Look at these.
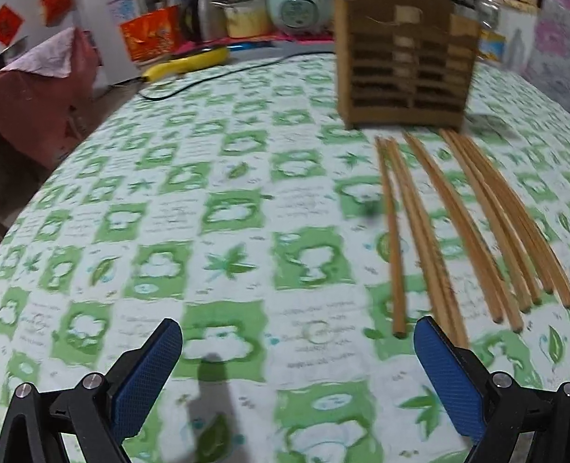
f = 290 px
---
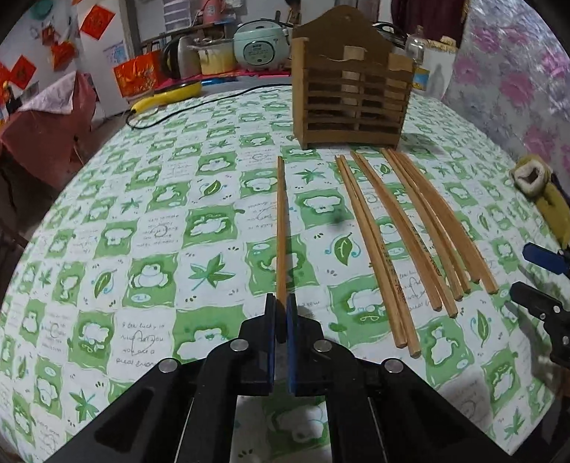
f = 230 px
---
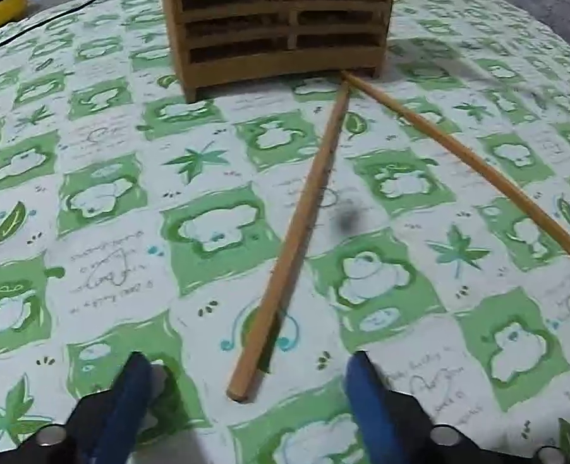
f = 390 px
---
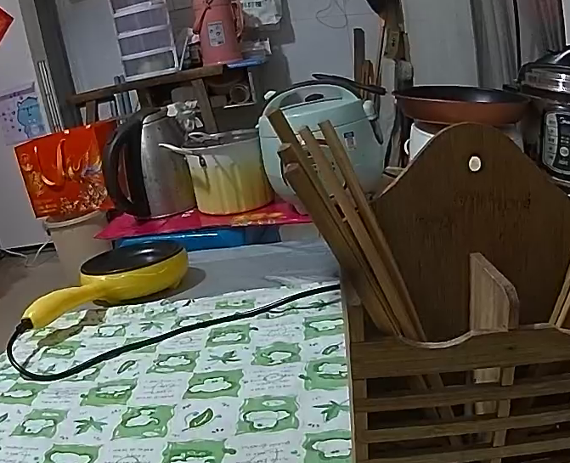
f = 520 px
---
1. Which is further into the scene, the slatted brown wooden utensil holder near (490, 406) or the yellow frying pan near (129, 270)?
yellow frying pan
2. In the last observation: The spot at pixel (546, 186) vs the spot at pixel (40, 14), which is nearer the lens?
spot at pixel (546, 186)
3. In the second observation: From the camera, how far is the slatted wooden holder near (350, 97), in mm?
227
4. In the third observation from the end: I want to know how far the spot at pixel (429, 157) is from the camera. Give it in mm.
274
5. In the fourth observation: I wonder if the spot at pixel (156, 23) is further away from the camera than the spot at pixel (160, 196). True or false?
True
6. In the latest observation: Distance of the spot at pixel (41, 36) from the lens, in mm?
2182
